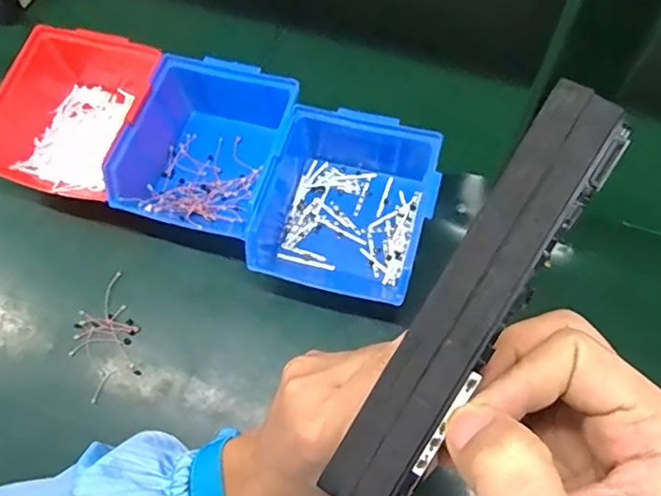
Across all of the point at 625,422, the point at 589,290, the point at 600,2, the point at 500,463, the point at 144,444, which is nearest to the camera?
the point at 500,463

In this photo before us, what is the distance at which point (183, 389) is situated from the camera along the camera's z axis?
42.3cm

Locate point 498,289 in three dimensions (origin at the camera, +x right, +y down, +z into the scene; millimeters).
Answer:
(52, 13, 172)

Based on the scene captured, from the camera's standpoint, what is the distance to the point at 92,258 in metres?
0.478

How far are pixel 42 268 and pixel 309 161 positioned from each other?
0.241m

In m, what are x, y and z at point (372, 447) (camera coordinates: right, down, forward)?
(0.014, 0.063, 0.172)

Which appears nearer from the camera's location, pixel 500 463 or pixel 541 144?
pixel 500 463

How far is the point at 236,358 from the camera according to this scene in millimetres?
434

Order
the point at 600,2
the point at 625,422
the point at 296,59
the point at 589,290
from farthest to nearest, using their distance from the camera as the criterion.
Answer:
the point at 296,59 > the point at 589,290 > the point at 600,2 > the point at 625,422

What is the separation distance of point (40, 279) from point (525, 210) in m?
0.423

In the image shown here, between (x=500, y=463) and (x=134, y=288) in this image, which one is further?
(x=134, y=288)

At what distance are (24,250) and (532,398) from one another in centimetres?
45.0

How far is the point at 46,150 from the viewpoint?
19.82 inches

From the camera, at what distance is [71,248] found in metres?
0.484

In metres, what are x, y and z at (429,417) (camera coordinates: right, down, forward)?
(0.031, 0.053, 0.171)

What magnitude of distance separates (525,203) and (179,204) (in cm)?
35.8

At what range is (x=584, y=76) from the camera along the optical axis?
31.2 cm

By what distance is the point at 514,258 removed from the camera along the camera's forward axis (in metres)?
0.172

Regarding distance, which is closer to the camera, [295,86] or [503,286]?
[503,286]

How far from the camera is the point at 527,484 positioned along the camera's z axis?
0.451ft

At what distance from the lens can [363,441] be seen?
6.82 inches

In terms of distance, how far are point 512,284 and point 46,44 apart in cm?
49.3

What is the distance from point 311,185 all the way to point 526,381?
340mm
